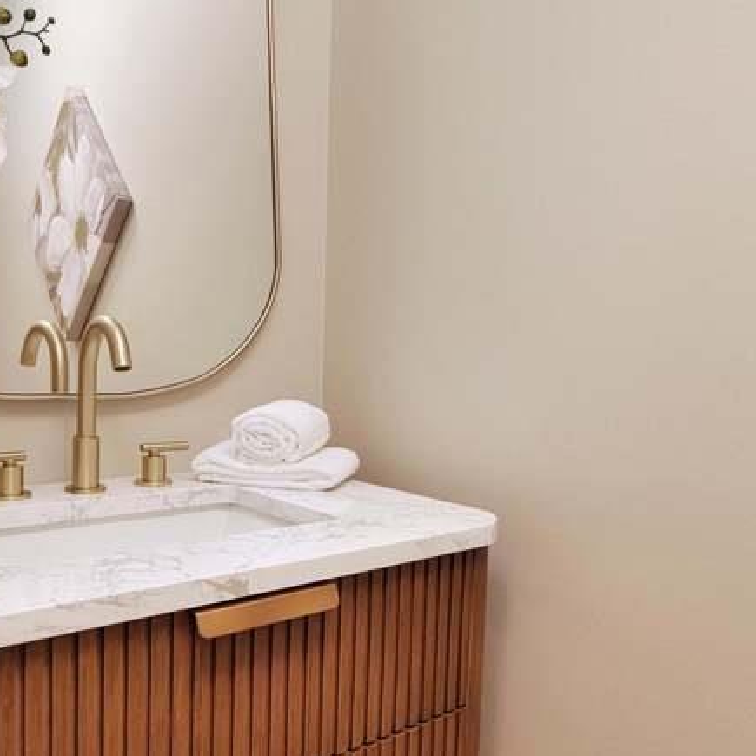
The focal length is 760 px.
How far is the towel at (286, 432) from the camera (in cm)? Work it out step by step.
Edges: (229, 438), (331, 427)
True size ≈ 15.9 cm
Size in pixels = √((331 − 229)² + (438 − 427)²) = 103 px
Distance = focal length × true size / size in pixels = 760 × 15.9 / 103 = 117.3 cm
